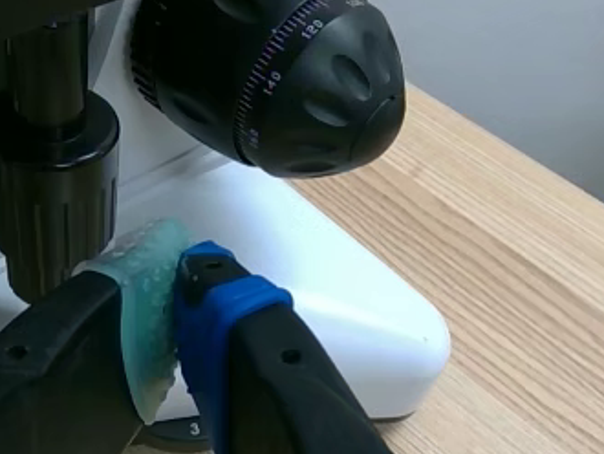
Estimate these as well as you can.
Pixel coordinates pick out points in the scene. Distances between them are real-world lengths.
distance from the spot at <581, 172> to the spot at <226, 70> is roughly 49.2 inches
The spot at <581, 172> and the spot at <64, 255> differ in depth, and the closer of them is the spot at <64, 255>.
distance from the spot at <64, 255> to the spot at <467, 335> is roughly 8.0 inches
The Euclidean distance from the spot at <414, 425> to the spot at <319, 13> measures 6.5 inches.
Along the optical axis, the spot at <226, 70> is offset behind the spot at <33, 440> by 3.4 inches.
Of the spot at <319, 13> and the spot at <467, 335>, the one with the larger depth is the spot at <467, 335>.
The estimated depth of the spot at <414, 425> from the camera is 10.6 inches.
